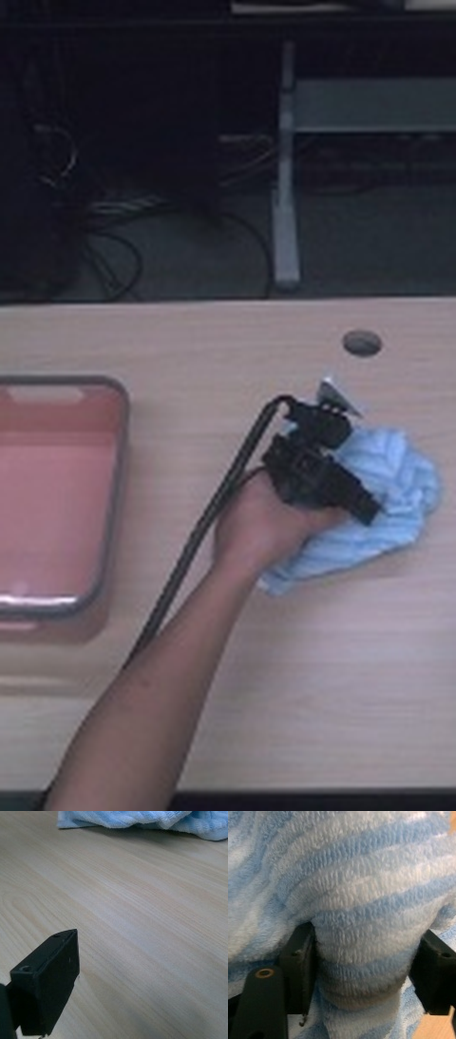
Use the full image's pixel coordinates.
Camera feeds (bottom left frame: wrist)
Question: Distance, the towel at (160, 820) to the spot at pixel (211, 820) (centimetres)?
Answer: Close to 6 cm.

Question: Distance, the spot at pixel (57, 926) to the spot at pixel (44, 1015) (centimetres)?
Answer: Close to 11 cm.

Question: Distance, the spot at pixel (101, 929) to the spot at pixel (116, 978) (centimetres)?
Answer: Close to 4 cm.

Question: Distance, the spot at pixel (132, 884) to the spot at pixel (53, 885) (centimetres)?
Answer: Close to 8 cm.

